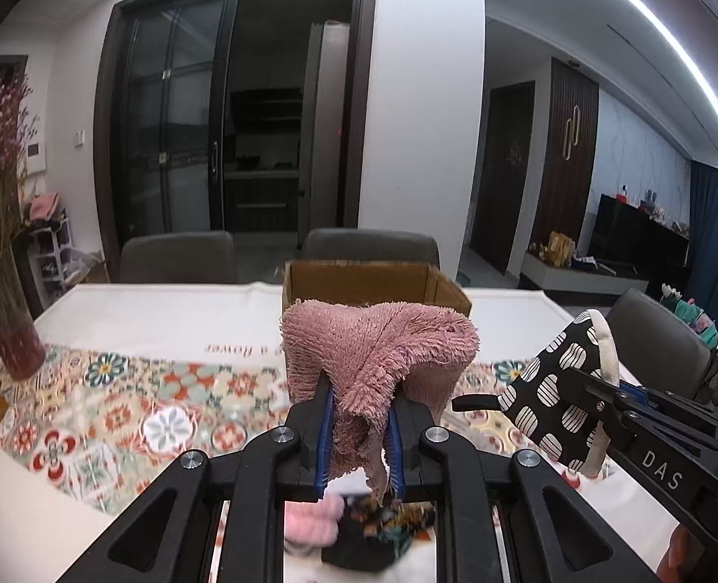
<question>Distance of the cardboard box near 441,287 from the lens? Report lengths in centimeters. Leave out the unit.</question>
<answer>44.4</answer>
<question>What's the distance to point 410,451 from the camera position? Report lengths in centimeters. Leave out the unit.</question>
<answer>7.2</answer>
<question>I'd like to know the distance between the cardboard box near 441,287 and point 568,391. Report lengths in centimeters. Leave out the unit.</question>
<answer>32.3</answer>
